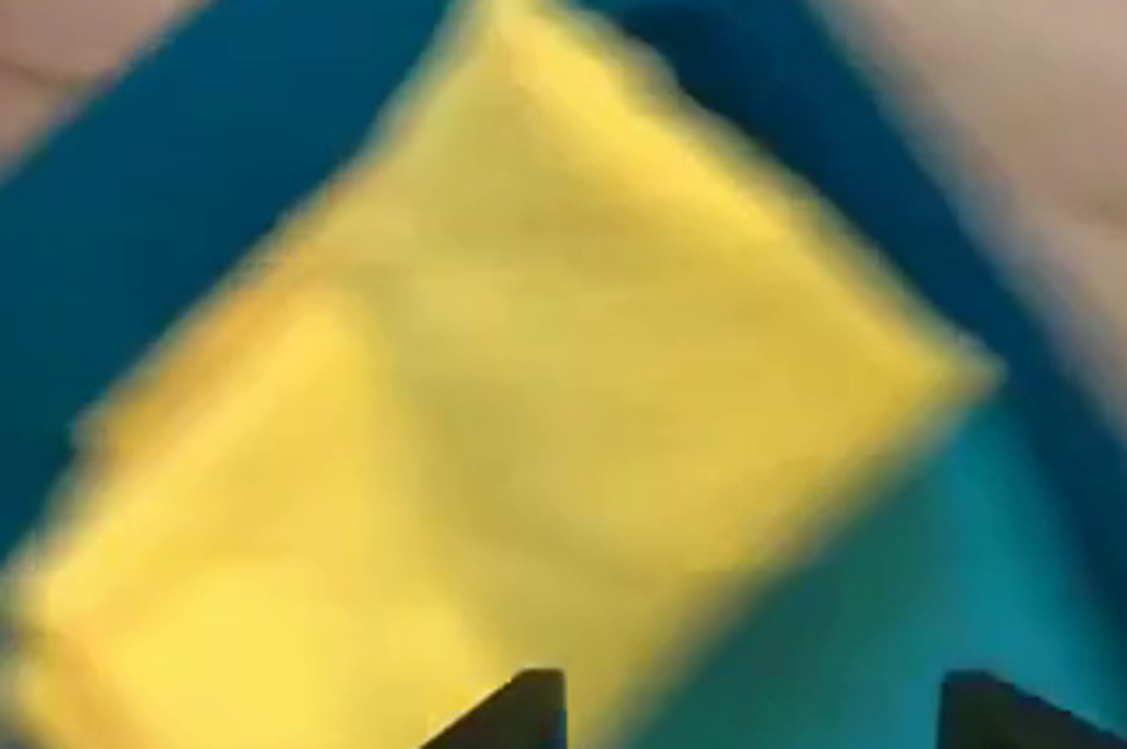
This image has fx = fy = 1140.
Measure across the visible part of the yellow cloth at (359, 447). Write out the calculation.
Physical size ≈ 10.4 cm
Opposite edges: (207, 304), (635, 708)
Apparent size = √((635 − 207)² + (708 − 304)²) = 589 px
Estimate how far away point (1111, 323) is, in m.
0.21
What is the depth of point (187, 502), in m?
0.19
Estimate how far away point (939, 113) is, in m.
0.23
